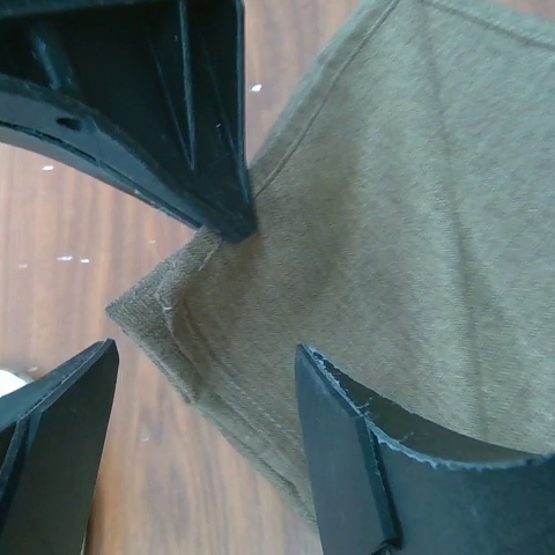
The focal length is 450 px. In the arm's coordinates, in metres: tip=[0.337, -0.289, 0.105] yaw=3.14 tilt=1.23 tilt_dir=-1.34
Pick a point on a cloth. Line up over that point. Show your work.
Cloth: at (420, 251)
Spot straight below the gripper: (309, 379)
Offset right in the image ≈ 0.058 m
Offset up in the image ≈ 0.054 m
Image right, in the arm's axes = (cos(yaw), sin(yaw)) = (cos(3.14), sin(3.14)) = (-1.000, 0.002)
Image up, in the arm's axes = (-sin(yaw), cos(yaw)) = (-0.002, -1.000)
Move = offset right · image right + offset up · image up = 0.058 · (-1.000, 0.002) + 0.054 · (-0.002, -1.000) = (-0.058, -0.054) m
Target = tip + move = (0.337, -0.289) + (-0.058, -0.054) = (0.279, -0.343) m
Length of the move = √((-0.058)² + (-0.054)²) = 0.079 m
Lined up already (within 0.02 m)? 0.079 ≥ 0.02, so no
